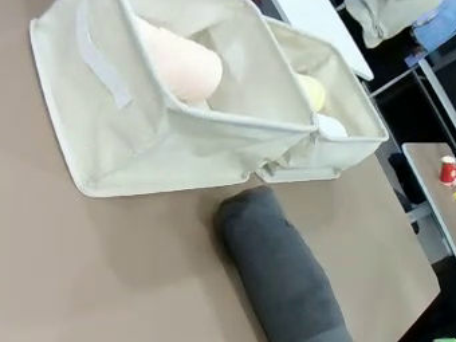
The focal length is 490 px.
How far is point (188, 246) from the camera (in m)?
0.502
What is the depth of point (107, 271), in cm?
40.3
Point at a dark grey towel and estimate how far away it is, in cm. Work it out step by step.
Location: (286, 283)
Edges: (248, 294), (317, 262)
Span in the image = √((317 − 248)² + (294 − 262)²) = 76 px
Real span ≈ 8.3 cm
Distance = focal length × real span / span in the image = 490 × 8.3 / 76 = 53.5 cm
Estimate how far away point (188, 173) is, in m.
0.509
